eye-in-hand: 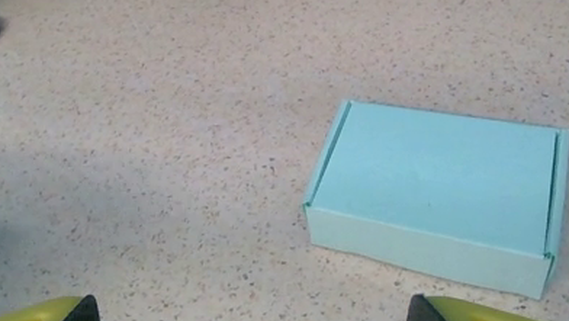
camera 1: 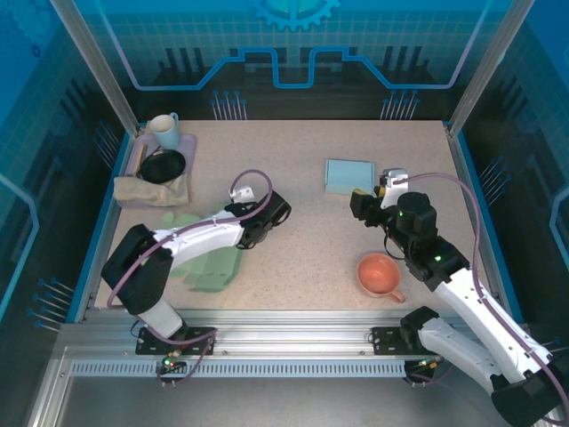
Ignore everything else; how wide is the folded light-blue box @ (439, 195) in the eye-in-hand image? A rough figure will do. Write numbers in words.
Fifteen centimetres
